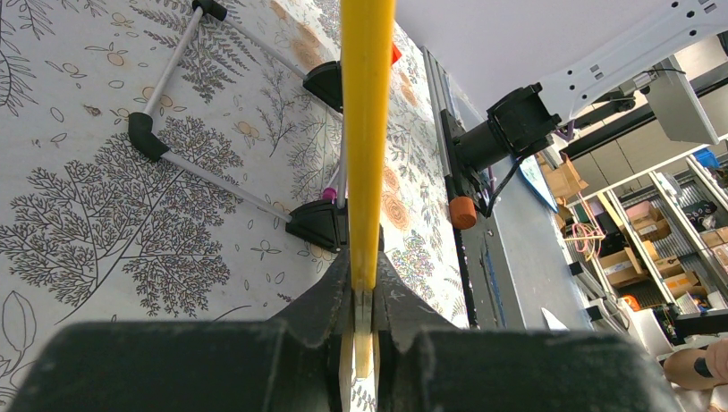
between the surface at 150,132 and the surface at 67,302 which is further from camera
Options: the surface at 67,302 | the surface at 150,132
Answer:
the surface at 150,132
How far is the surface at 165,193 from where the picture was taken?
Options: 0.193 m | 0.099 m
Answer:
0.193 m
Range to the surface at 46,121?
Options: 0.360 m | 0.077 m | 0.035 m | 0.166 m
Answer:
0.166 m
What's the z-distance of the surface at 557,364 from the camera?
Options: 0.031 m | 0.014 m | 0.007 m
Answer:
0.031 m
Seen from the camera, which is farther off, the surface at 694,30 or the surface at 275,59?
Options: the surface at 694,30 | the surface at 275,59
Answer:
the surface at 694,30
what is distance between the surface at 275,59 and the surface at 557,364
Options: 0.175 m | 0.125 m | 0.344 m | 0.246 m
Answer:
0.344 m
